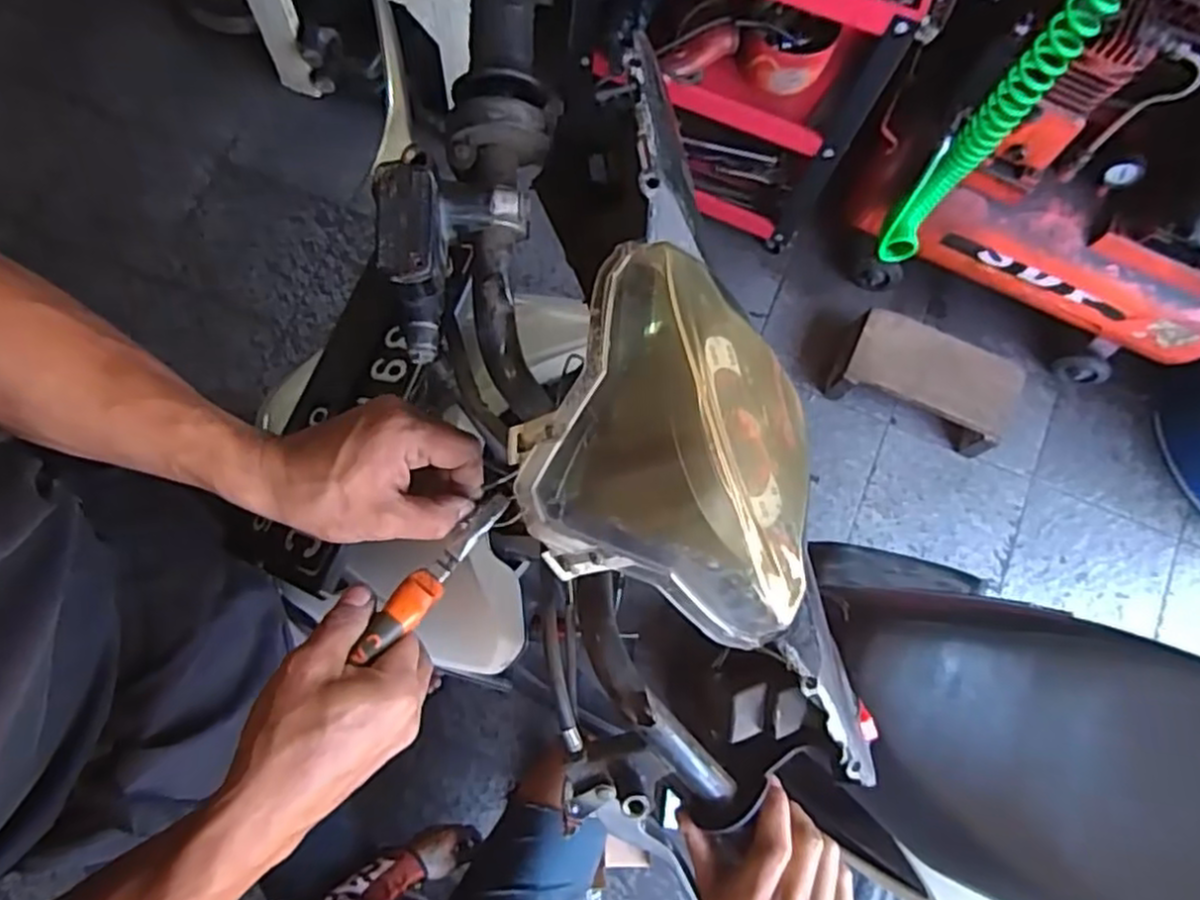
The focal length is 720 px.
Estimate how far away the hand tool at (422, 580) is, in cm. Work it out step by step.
Edge pixels: (509, 481), (356, 666)
Actual size parallel to the image plane ≈ 13.8 cm
Size in the image = √((509 - 356)² + (666 - 481)²) = 240 px
Distance = focal length · actual size / size in the image = 720 · 13.8 / 240 = 41.4 cm
